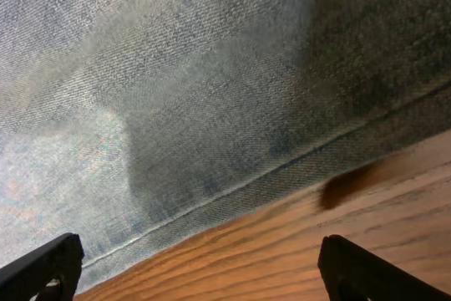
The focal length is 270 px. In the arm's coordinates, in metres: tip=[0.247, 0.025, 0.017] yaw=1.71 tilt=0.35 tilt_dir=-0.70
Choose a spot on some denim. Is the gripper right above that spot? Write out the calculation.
Denim: pixel (140, 115)
Spot straight below the gripper: (216, 195)
Gap right in the picture ≈ -0.032 m
Gap up in the picture ≈ 0.034 m
Picture right, in the arm's axes = (cos(yaw), sin(yaw)) = (cos(1.71), sin(1.71)) = (-0.139, 0.990)
Picture up, in the arm's axes = (-sin(yaw), cos(yaw)) = (-0.990, -0.139)
Move = gap right * picture right + gap up * picture up = -0.032 * (-0.139, 0.990) + 0.034 * (-0.990, -0.139) = (-0.029, -0.036) m
Goal = tip + move = (0.247, 0.025) + (-0.029, -0.036) = (0.218, -0.011) m
Length of the move = sqrt((-0.029)^2 + (-0.036)^2) = 0.046 m
Lined up (within 0.02 m)? 0.046 >= 0.02, so no
